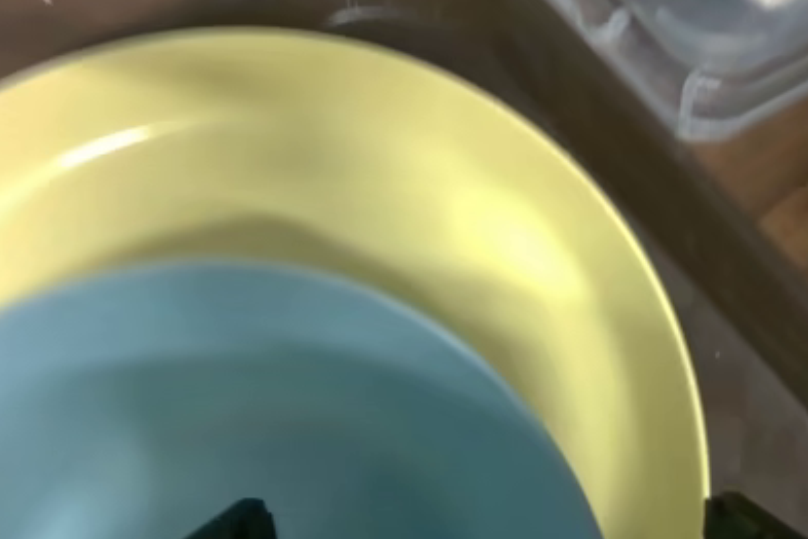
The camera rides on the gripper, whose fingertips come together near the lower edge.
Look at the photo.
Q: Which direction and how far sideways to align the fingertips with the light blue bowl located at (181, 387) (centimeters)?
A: 6.3 left
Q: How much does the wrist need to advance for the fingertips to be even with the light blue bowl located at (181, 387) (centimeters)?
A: 4.8
